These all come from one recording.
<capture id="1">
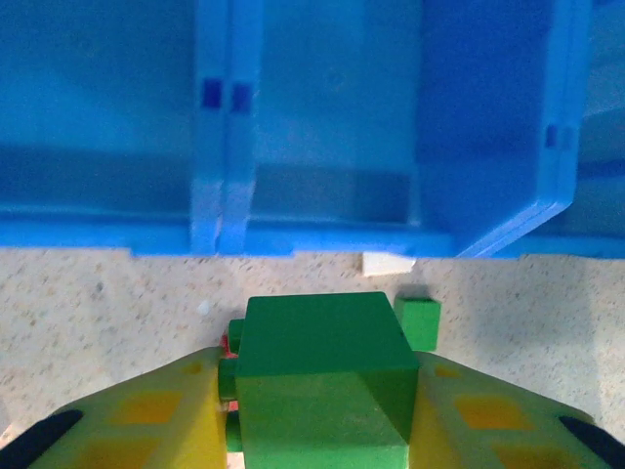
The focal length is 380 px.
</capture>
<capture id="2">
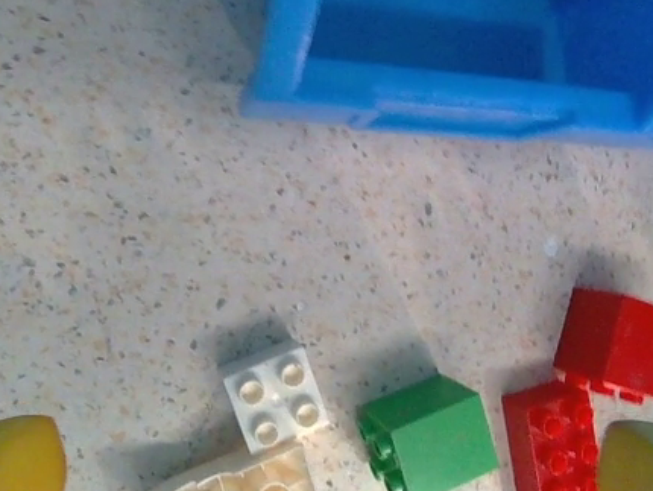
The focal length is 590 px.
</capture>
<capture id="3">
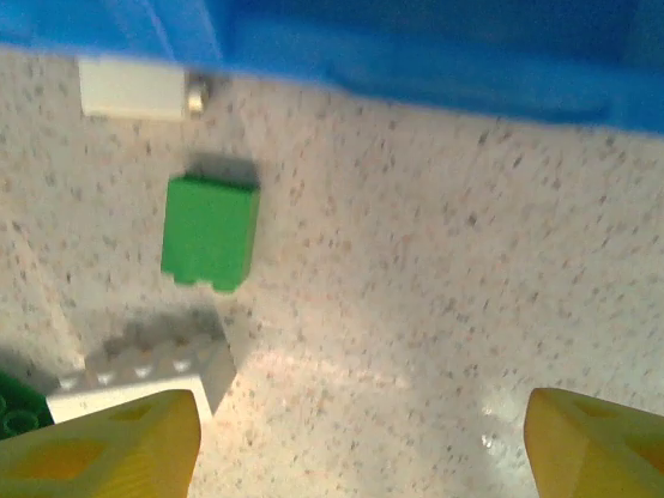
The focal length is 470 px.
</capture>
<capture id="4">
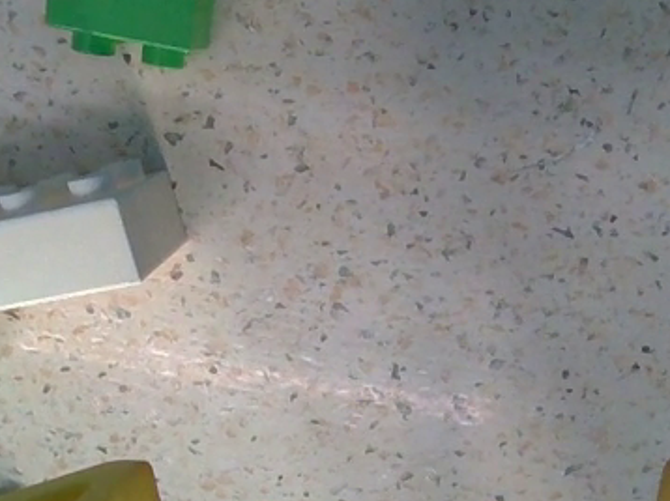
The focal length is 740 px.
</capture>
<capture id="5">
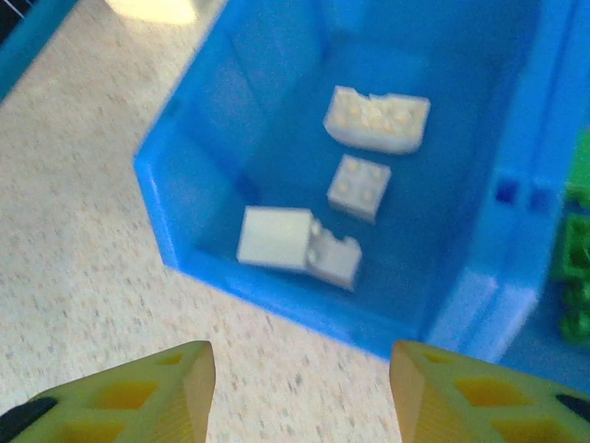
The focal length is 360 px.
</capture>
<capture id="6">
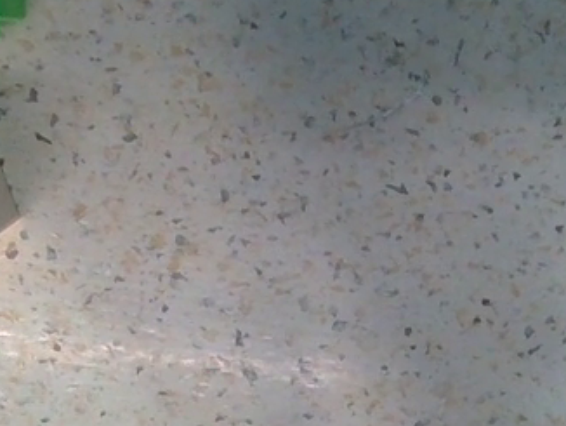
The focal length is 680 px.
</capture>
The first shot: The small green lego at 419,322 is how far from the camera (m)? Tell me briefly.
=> About 0.277 m.
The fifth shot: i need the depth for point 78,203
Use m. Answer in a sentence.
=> Its depth is about 0.303 m.
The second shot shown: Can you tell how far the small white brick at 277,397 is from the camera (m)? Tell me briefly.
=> 0.217 m from the camera.
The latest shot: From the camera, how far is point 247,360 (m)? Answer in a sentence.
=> It's roughly 0.177 m from the lens.
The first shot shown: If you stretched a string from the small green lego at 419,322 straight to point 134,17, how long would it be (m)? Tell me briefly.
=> Around 0.270 m, point to point.
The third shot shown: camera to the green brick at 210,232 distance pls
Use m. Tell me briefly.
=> Roughly 0.179 m.
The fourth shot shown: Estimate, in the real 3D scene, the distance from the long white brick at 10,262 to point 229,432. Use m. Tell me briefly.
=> Around 0.074 m, point to point.
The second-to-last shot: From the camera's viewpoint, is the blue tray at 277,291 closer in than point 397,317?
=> Yes
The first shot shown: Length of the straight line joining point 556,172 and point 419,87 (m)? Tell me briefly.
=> ~0.126 m
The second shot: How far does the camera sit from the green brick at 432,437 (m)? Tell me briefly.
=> Depth: 0.221 m.
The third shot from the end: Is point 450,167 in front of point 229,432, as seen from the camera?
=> Yes
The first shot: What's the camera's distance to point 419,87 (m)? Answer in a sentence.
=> It's roughly 0.270 m from the lens.
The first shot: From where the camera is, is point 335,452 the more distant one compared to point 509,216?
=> No
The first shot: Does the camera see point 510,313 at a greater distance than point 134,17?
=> Yes
